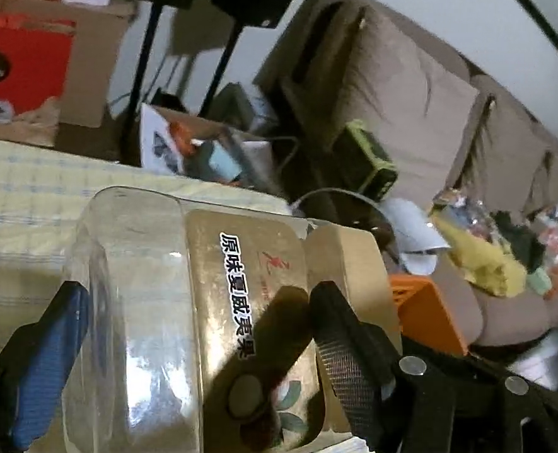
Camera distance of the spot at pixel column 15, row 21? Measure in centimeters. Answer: It's 46.5 centimeters away.
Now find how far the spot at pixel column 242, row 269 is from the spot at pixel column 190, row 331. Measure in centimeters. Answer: Straight line: 2.5 centimeters.
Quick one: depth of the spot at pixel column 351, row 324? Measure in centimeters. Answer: Somewhere near 10.0 centimeters.
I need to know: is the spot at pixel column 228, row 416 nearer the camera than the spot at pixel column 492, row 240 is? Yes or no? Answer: yes
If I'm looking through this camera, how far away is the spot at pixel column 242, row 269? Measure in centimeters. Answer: That's 11.3 centimeters.
